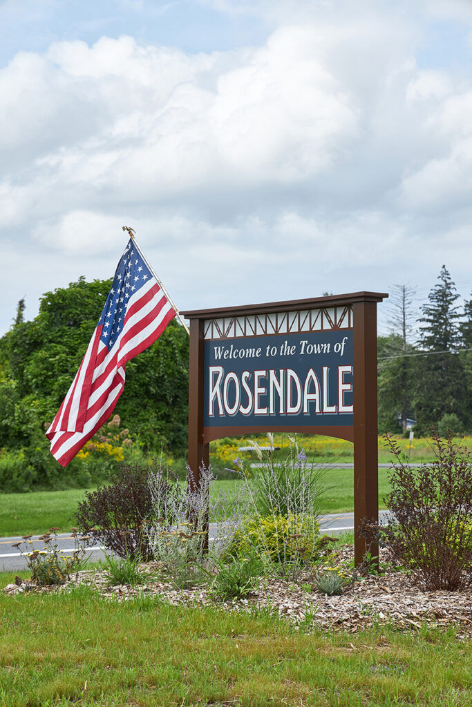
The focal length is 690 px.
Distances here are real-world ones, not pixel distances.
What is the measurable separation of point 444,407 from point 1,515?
39760mm

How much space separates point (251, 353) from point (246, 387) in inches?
15.7

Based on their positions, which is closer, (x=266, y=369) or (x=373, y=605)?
(x=373, y=605)

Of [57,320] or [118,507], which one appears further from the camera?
[57,320]

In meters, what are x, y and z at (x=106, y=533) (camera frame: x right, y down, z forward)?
(-1.41, 1.96, 7.54)

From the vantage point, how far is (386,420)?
2018 inches

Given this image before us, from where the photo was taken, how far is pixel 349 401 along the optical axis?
23.3 feet

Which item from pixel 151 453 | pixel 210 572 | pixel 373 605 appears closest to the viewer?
pixel 373 605

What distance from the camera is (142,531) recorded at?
7.39 meters

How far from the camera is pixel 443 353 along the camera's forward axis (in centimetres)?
5088

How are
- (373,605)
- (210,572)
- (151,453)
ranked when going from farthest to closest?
(151,453), (210,572), (373,605)

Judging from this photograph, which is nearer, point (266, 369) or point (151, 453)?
point (266, 369)

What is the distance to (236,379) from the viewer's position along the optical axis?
320 inches

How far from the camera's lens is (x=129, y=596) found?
20.1ft

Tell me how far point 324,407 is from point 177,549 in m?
2.08

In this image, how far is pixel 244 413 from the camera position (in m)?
7.98

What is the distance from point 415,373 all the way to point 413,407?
2.47 metres

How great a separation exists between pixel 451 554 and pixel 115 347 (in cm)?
444

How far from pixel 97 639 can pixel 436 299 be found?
52076 mm

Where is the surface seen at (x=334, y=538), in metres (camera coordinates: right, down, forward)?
(0.98, 1.84, 6.86)

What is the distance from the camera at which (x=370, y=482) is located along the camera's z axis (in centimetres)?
687

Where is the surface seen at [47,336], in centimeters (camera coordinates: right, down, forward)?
(-603, -54, 2216)

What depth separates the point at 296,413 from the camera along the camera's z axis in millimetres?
7520
